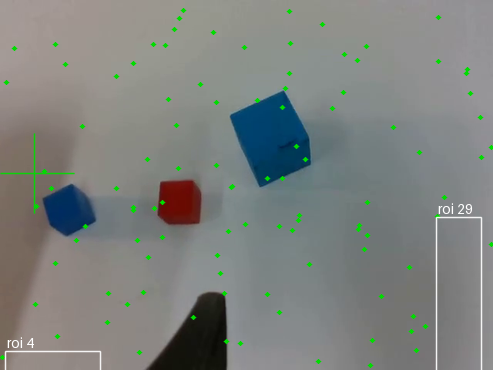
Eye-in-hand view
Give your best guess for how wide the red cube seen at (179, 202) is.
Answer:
0.037 meters.
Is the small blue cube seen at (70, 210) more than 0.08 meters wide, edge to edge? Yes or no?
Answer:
No.
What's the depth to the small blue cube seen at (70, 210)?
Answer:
0.398 meters.
